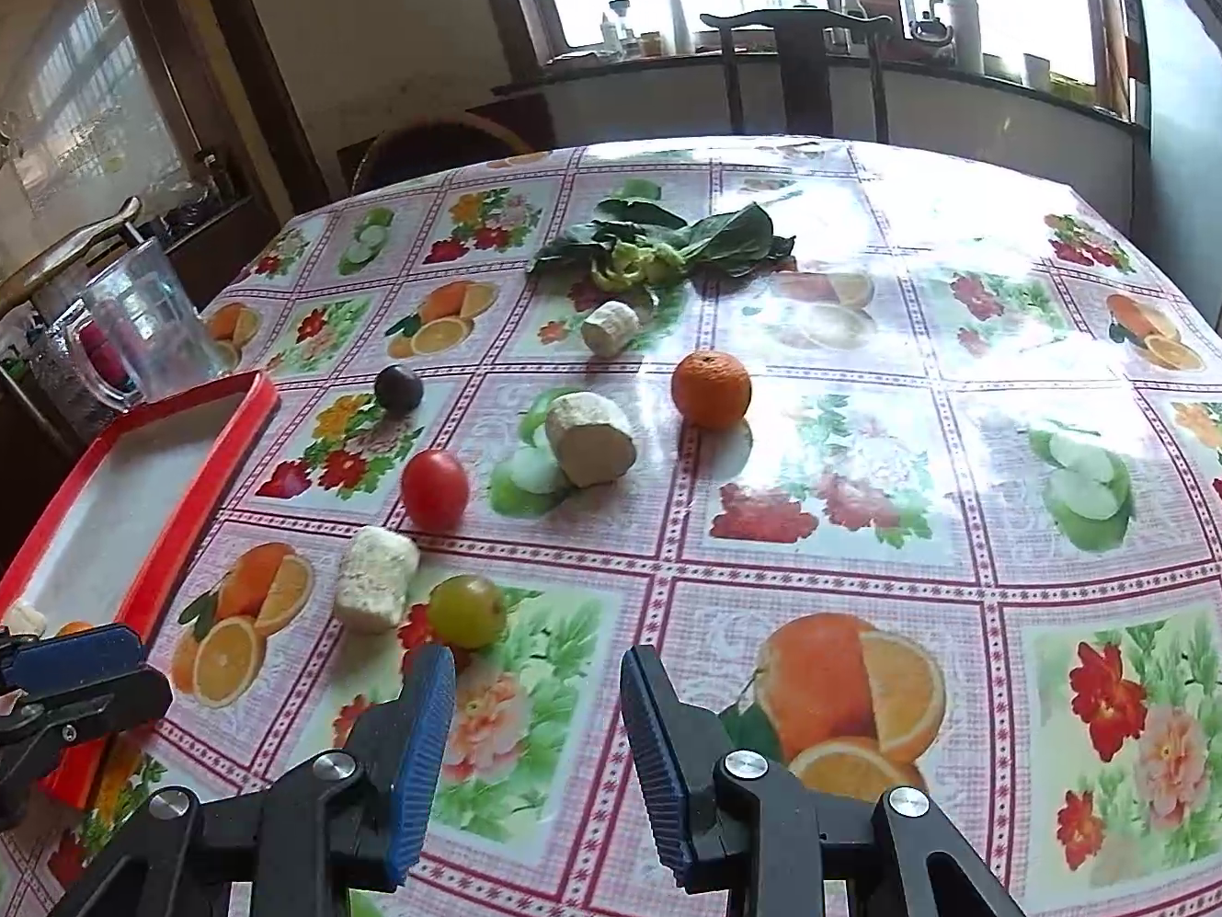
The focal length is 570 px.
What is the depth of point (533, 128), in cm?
139.0
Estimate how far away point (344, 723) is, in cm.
18.8
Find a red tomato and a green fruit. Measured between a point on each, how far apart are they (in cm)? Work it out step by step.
Red tomato: pixel (436, 483), depth ≈ 22.6 cm
Green fruit: pixel (467, 608), depth ≈ 18.6 cm
Gap in the image plane ≈ 4.7 cm
Depth gap = 22.6 − 18.6 = 4.0 cm
Distance = √(gap in the image plane² + depth gap²) = √(4.7² + 4.0²) = 6.2 cm
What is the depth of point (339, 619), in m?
0.204
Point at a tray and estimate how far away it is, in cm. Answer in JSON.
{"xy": [109, 545], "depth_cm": 31.5}
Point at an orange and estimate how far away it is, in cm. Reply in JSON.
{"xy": [707, 387], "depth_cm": 22.6}
